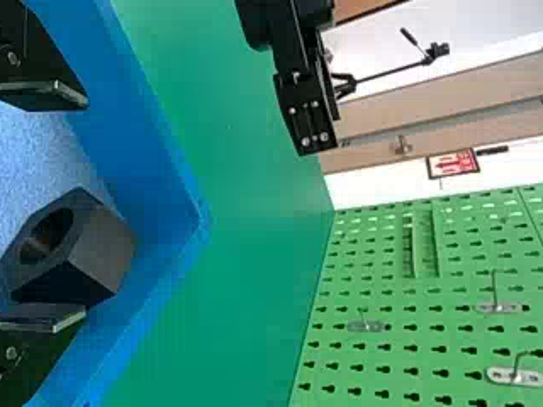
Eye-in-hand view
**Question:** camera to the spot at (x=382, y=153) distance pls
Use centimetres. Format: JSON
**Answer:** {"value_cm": 164.7}

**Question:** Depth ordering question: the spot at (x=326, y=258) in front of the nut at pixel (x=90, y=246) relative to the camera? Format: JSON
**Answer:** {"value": false}

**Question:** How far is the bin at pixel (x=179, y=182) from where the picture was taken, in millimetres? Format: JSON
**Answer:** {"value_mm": 344}

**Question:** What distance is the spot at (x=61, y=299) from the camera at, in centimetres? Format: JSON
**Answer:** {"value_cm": 25.6}

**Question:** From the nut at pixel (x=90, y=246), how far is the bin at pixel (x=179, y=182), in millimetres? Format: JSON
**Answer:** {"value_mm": 112}

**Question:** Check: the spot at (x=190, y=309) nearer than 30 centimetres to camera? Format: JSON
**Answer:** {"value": false}

